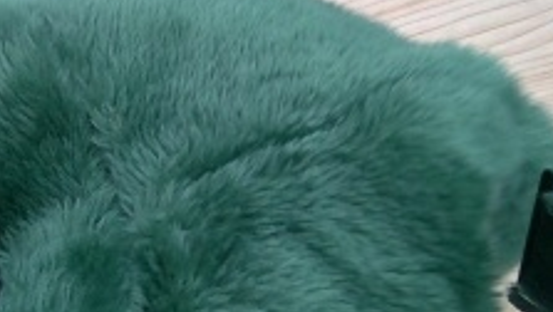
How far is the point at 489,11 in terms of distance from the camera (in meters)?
0.214

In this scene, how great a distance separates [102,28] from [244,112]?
0.028 m

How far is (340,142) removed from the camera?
8.4 cm

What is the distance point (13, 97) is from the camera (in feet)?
0.257

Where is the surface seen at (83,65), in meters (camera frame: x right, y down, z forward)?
(-0.032, -0.015, 0.085)

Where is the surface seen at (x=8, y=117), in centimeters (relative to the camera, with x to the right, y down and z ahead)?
(-3.9, -0.6, 7.4)

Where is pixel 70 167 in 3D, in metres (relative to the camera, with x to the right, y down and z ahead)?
(-0.033, 0.002, 0.082)

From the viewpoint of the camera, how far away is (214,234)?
78 mm

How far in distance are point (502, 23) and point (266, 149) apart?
0.531 feet

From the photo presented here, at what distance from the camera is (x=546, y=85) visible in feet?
0.659

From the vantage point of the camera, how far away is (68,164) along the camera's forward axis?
0.265 feet

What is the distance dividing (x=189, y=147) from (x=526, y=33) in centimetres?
17.3

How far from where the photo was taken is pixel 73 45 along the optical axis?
0.282 feet

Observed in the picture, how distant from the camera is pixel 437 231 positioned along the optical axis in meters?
0.080

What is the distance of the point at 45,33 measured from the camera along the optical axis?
0.086m

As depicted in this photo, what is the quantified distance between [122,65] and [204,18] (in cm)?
1.7

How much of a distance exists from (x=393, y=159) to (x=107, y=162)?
0.044 metres
